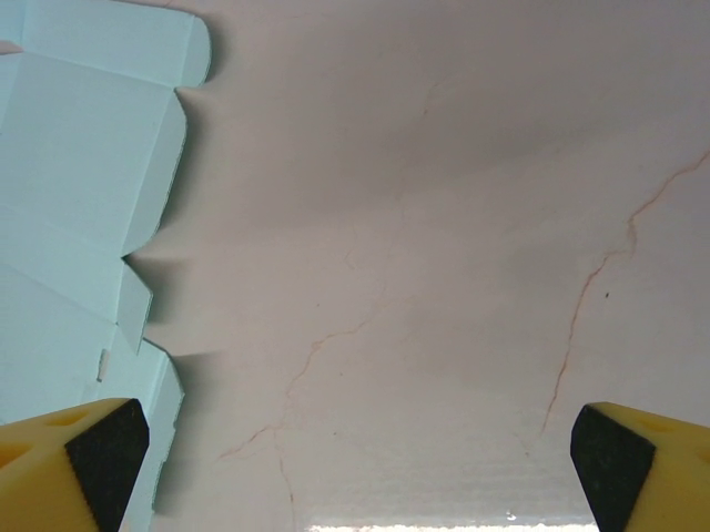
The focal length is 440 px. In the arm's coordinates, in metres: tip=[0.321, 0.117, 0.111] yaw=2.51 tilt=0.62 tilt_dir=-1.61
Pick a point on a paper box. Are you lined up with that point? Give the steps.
Paper box: at (78, 166)
Spot straight below the gripper: (442, 354)
Error right in the picture: about -0.226 m
Error up in the picture: about 0.101 m
Picture right, in the arm's axes = (cos(yaw), sin(yaw)) = (cos(2.51), sin(2.51)) = (-0.807, 0.590)
Picture up, in the arm's axes = (-sin(yaw), cos(yaw)) = (-0.590, -0.807)
Move = error right * picture right + error up * picture up = -0.226 * (-0.807, 0.590) + 0.101 * (-0.590, -0.807) = (0.123, -0.215) m
Goal = tip + move = (0.321, 0.117) + (0.123, -0.215) = (0.444, -0.098) m
Length of the move = sqrt(0.123^2 + (-0.215)^2) = 0.248 m
Lined up (within 0.02 m)? 0.248 >= 0.02, so no
